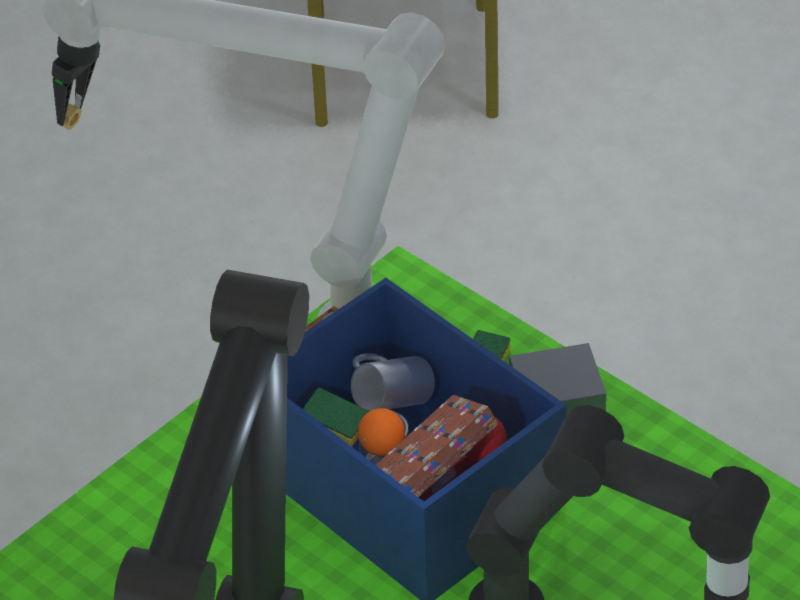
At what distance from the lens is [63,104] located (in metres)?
4.786

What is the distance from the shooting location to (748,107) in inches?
256.53

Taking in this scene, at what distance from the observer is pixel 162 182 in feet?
20.983

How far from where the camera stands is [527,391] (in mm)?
4508

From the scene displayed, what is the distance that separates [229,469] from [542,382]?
0.923 meters

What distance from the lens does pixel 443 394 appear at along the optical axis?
4711mm

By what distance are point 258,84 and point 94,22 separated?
202.2 centimetres

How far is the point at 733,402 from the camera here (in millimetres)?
5869

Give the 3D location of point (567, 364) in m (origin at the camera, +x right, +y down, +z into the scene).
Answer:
(0.272, 0.105, 4.769)

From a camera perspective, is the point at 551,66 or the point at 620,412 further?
the point at 551,66

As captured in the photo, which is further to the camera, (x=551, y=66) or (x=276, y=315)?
(x=551, y=66)

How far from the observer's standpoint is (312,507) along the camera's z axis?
459.9 cm

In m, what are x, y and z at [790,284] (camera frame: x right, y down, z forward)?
(0.812, -0.032, 6.107)

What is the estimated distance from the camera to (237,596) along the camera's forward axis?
13.945 ft

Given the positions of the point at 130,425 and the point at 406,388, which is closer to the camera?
the point at 406,388

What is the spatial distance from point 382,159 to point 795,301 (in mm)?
1750

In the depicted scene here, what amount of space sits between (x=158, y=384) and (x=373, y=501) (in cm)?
159.4
